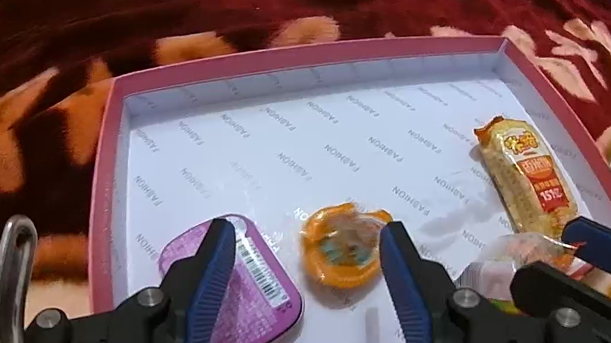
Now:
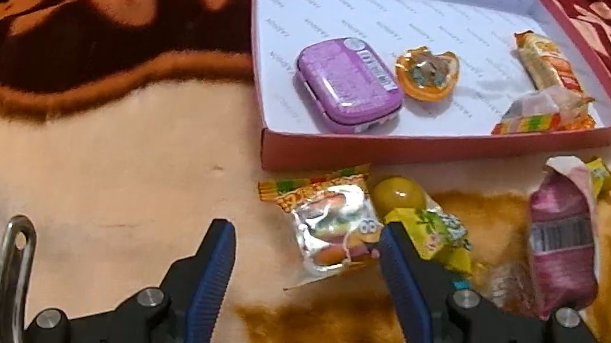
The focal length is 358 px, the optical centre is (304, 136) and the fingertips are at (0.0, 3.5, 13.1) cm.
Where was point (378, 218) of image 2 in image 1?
out of view
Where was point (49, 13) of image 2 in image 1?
out of view
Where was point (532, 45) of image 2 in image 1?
[499, 145]
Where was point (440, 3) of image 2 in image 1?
[372, 93]
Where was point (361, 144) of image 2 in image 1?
out of view
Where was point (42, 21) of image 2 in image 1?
out of view
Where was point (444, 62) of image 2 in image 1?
[370, 228]
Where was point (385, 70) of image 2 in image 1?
[273, 270]
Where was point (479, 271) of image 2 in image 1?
out of view
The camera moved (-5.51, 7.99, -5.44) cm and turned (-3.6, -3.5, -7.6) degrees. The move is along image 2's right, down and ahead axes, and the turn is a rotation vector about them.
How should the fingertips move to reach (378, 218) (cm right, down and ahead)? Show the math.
Match in image 1: out of view, so can't triangulate
Depth ≈ 14.1 cm
Right of the camera = (x − centre x) × depth ÷ focal length = (378 − 304) × 14.1 ÷ 358 = 2.9 cm
Down from the camera = (y − centre y) × depth ÷ focal length = (218 − 136) × 14.1 ÷ 358 = 3.2 cm
Offset = (right, down, depth) − fingertips = (2.9, 3.2, 14.1) − (0.0, 3.5, 13.1) = (2.9, -0.3, 1.0) cm
Between the fingers? maybe
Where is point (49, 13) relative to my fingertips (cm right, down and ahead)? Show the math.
Match in image 1: out of view, so can't triangulate
Depth ≈ 21.8 cm
Right of the camera ≈ -20.2 cm
Down from the camera ≈ -9.8 cm
Offset = (right, down, depth) − fingertips = (-20.2, -9.8, 21.8) − (0.0, 3.5, 13.1) = (-20.2, -13.3, 8.7) cm
Between the fingers? no
